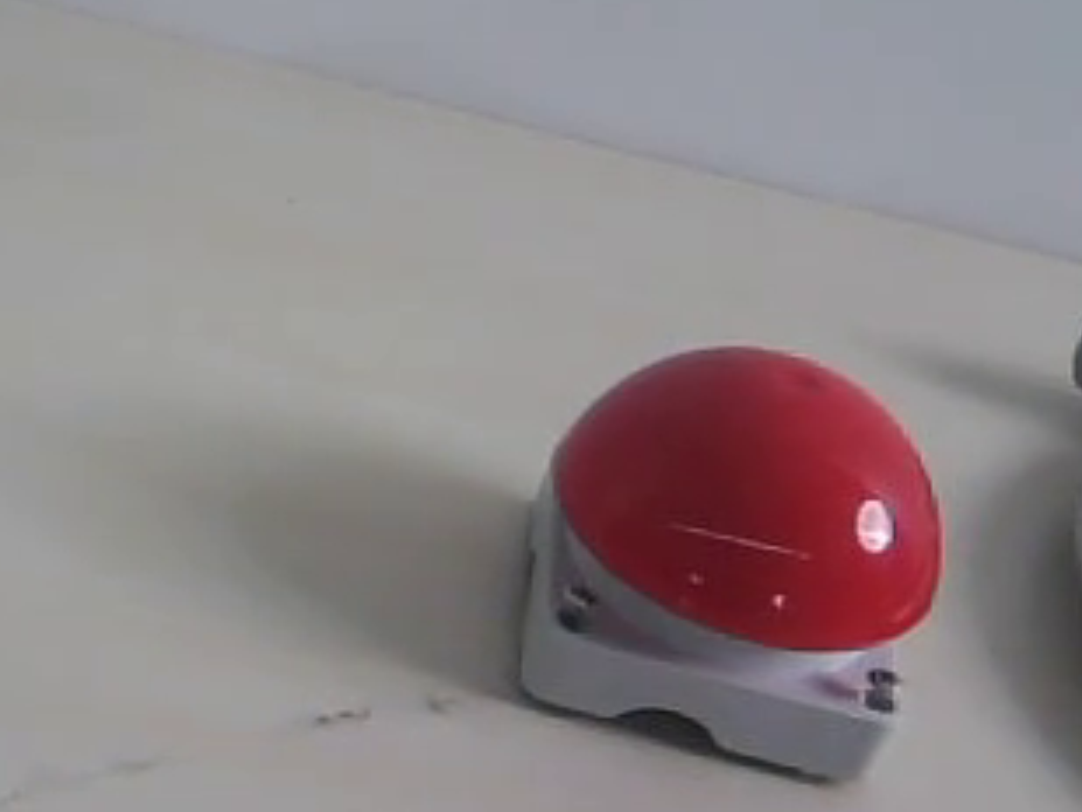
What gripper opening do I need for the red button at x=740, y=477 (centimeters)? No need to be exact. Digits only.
9

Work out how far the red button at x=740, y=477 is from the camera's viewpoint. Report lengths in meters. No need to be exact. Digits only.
0.38

